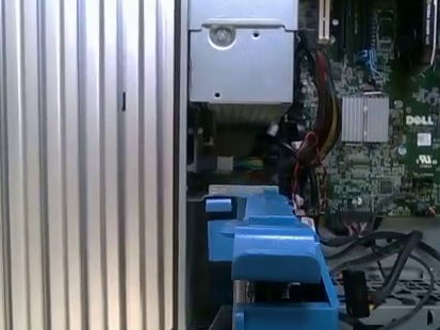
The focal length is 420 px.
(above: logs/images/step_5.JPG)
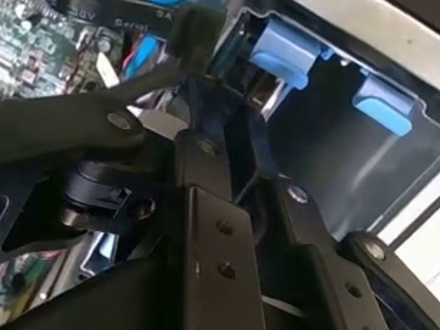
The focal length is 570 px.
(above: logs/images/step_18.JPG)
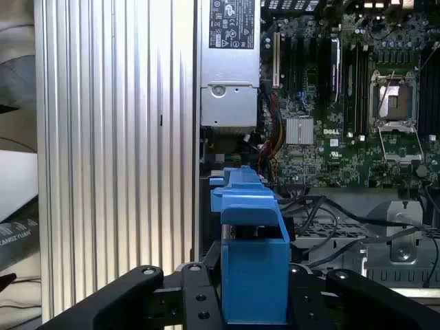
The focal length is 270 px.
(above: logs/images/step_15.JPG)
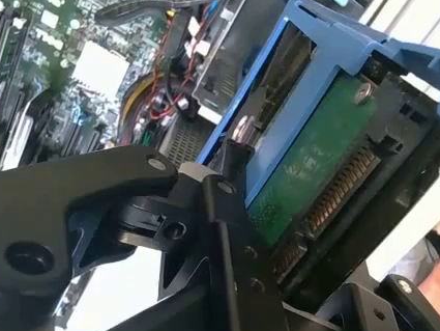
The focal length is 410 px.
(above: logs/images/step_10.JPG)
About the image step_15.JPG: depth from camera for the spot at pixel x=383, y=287 Roughly 9 cm
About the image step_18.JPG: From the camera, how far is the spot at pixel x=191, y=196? Roughly 10 cm
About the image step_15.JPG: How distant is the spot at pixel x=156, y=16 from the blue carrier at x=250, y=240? Roughly 48 cm
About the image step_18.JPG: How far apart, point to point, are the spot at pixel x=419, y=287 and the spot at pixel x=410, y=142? Roughly 7 cm
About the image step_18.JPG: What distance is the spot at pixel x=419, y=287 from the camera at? Roughly 12 cm
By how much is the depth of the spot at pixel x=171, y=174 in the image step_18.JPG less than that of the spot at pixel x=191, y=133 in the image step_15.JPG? 36 cm
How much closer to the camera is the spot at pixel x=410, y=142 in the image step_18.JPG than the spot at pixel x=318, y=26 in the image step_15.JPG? 26 cm
